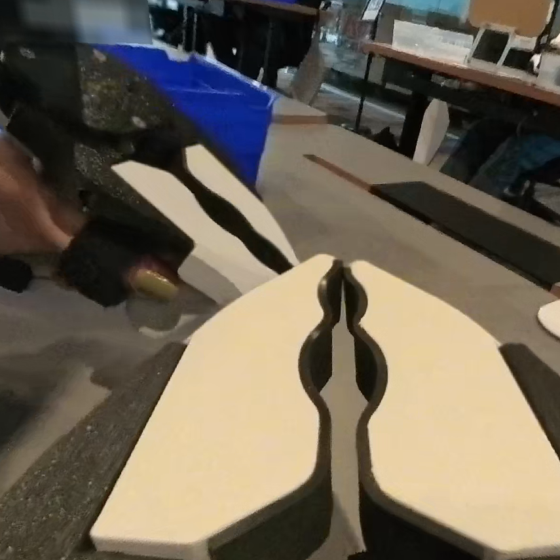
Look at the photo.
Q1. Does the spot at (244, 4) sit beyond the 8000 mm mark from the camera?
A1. No.

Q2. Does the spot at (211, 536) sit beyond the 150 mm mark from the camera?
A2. No.

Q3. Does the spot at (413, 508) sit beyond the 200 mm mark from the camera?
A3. No.

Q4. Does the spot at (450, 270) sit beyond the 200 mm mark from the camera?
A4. Yes.

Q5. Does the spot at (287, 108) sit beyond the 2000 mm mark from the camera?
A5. No.

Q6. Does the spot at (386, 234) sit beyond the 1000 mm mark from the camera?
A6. No.

